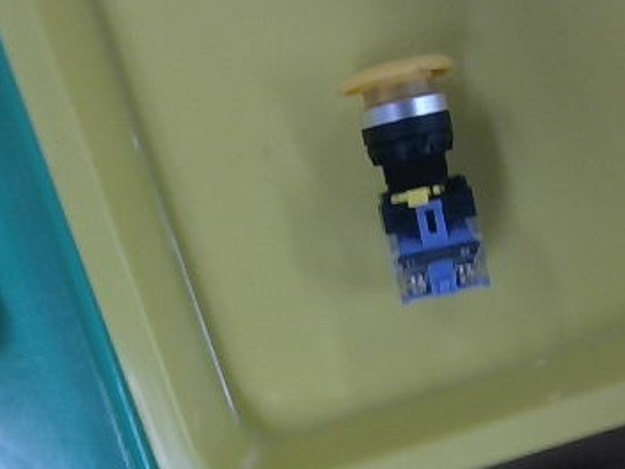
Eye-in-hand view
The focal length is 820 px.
Query: Give the depth of pixel x=32, y=468 relative to the camera. Give it in millimeters. Leave out the unit.
Result: 305
Query: Give the depth of pixel x=327, y=386 relative to the camera. Give it in millimeters. Leave out the unit.
Result: 300
Query: Give the depth of pixel x=96, y=466 relative to the camera. Give it in millimeters. Leave out the unit.
Result: 304
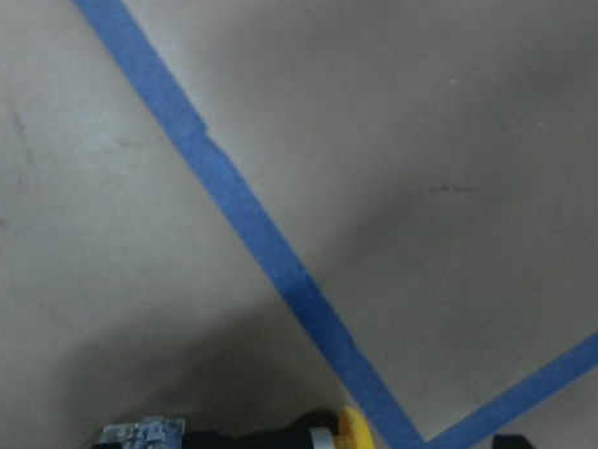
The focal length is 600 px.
Query: Give the depth of pixel x=330, y=381 relative to the camera. Give it in millimeters. Leave out the unit.
Result: 181
Query: Give the depth of pixel x=504, y=337 relative to the camera. Give it in millimeters. Leave out the unit.
Result: 185
Query: Give the depth of pixel x=574, y=139 relative to the camera. Give it in millimeters. Leave out the unit.
Result: 172
